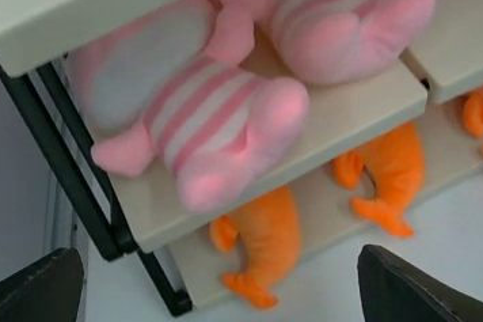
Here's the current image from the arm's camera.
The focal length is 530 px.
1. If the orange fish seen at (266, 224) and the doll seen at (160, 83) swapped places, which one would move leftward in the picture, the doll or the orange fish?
the orange fish
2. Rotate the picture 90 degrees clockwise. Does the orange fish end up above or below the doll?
below
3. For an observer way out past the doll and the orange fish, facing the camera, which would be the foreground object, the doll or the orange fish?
the orange fish
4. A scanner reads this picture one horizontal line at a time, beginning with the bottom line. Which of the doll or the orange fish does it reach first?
the orange fish
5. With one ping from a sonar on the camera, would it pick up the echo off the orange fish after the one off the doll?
yes
